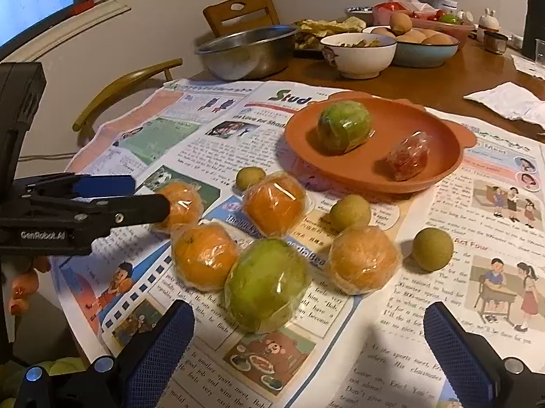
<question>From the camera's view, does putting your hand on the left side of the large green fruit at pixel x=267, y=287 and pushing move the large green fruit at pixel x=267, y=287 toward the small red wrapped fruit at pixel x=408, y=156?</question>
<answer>yes</answer>
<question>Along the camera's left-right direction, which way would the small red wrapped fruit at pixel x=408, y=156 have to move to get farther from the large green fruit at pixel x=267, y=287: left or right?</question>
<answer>right</answer>
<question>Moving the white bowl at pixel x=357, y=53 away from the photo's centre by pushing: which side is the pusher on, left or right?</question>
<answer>left</answer>
